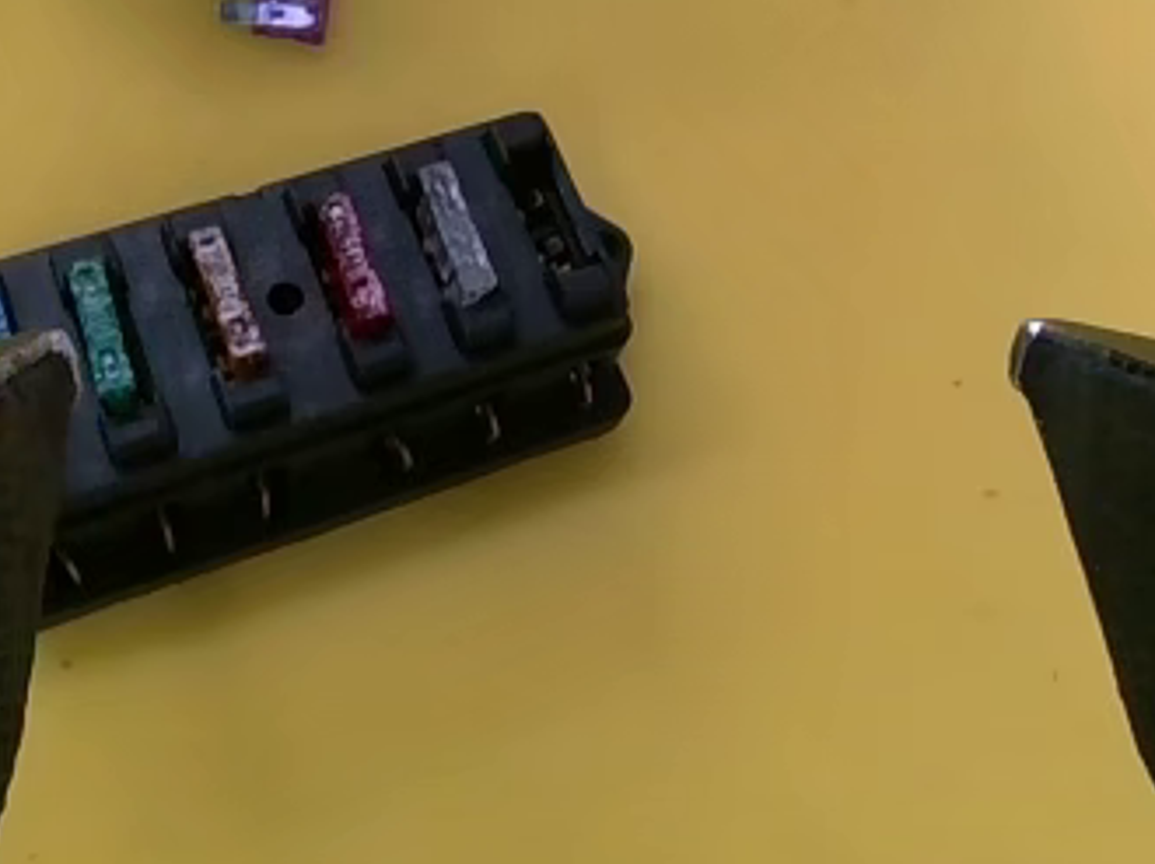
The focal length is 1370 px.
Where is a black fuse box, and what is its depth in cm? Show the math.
Pixel: (404, 323)
Opposite edges: (244, 196), (353, 514)
Span in pixels = sqrt((353 - 244)**2 + (514 - 196)**2) = 336 px
Physical span ~ 4.8 cm
Depth = focal length * physical span / span in pixels = 1370 * 4.8 / 336 = 19.6 cm
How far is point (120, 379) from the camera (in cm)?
18.0
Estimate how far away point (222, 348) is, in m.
0.19
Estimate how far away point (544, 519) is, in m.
0.20
